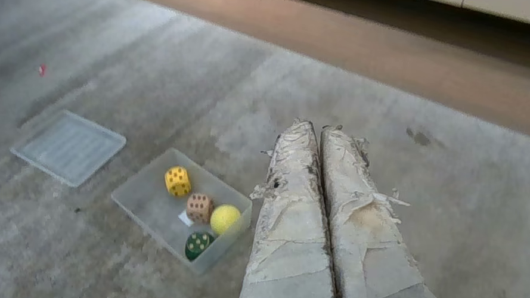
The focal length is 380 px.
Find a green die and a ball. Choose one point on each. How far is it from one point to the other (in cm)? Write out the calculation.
Green die: at (199, 239), depth ≈ 77.3 cm
Ball: at (225, 216), depth ≈ 80.4 cm
Offset across the image ≈ 6.6 cm
Depth offset = 80.4 - 77.3 = 3.1 cm
Total distance = √(offset across the image² + depth offset²) = √(6.6² + 3.1²) = 7.3 cm
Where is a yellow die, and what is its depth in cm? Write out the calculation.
Position in the image: (177, 180)
Opposite edges: (173, 167), (181, 196)
Apparent size = √((181 - 173)² + (196 - 167)²) = 30 px
Real size ≈ 7.1 cm
Depth = focal length × real size / apparent size = 380 × 7.1 / 30 = 89.9 cm
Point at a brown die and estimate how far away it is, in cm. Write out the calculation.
Position in the image: (199, 208)
Opposite edges: (195, 221), (203, 193)
Apparent size = √((203 - 195)² + (221 - 193)²) = 29 px
Real size ≈ 6.4 cm
Depth = focal length × real size / apparent size = 380 × 6.4 / 29 = 83.9 cm
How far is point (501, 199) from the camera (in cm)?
86.8
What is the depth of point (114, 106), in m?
1.15
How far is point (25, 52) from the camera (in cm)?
139.1
